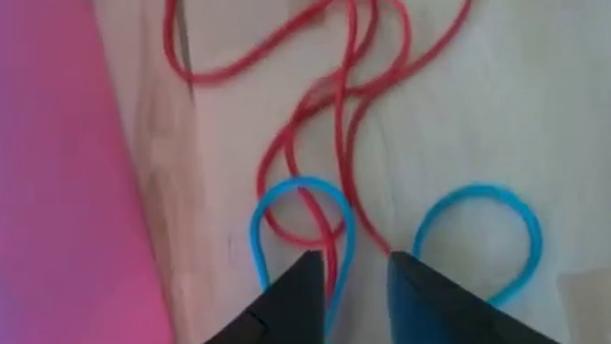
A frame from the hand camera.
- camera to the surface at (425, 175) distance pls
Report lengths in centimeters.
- Roughly 12 centimeters
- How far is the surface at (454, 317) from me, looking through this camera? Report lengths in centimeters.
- Roughly 7 centimeters
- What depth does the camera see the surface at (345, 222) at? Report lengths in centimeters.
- Roughly 12 centimeters
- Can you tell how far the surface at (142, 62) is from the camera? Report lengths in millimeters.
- Roughly 148 millimeters
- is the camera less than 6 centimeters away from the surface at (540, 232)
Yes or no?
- No
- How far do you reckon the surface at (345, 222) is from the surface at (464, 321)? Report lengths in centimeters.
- Roughly 6 centimeters
